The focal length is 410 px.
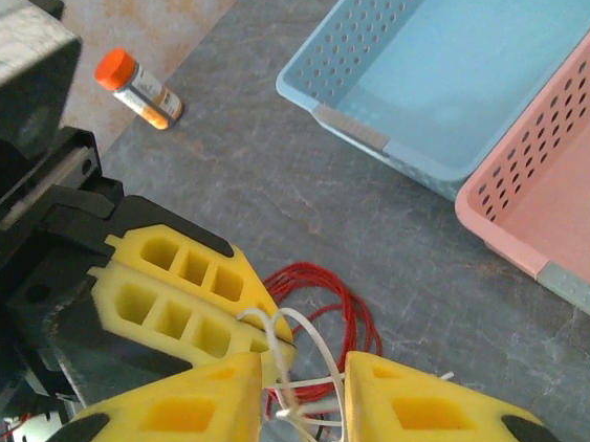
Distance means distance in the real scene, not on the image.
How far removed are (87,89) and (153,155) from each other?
18.8 centimetres

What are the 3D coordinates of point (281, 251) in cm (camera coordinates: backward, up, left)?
(-40.6, -3.0, 1.3)

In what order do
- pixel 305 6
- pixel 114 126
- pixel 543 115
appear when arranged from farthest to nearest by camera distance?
1. pixel 114 126
2. pixel 305 6
3. pixel 543 115

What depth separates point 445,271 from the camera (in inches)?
12.66

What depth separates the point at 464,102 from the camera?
0.367 metres

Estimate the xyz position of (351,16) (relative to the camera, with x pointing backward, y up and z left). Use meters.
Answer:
(-0.391, 0.198, -0.055)

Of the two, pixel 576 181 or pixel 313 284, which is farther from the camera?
pixel 313 284

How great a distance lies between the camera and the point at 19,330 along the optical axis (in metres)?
0.111

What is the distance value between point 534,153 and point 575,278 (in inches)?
4.39

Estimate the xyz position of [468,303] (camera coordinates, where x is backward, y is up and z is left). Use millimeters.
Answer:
(-305, -62, -131)

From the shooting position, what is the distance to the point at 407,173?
355 millimetres

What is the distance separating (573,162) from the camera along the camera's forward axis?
302mm

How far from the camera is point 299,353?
13.98 inches

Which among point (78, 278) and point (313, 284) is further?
point (313, 284)

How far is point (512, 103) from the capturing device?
34.4 cm

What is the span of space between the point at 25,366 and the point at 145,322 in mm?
47

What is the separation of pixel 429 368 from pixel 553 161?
18.4cm

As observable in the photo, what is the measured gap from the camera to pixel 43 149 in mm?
111

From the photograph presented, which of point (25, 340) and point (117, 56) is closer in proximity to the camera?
point (25, 340)

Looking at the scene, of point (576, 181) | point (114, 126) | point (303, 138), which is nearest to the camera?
point (576, 181)

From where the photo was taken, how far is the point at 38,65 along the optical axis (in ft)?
0.259

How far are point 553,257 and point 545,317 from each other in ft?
0.142
